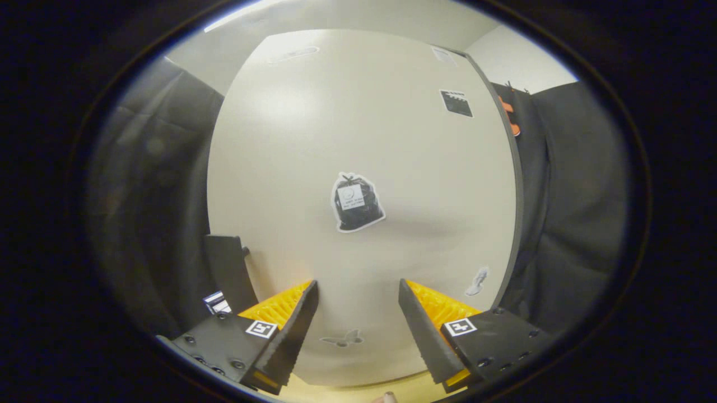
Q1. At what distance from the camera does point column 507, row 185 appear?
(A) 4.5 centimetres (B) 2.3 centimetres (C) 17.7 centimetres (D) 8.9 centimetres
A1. C

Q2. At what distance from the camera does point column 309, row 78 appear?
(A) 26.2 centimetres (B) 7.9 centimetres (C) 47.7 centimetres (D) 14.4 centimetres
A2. D

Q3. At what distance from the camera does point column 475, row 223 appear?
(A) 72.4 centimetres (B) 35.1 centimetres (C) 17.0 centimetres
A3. C

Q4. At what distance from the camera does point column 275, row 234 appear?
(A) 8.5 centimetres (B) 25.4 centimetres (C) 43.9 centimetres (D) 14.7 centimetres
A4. D

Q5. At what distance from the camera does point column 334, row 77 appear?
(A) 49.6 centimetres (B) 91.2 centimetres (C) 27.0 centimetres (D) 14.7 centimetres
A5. D

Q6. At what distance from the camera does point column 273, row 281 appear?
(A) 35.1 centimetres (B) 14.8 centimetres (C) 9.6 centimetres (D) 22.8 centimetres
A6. B

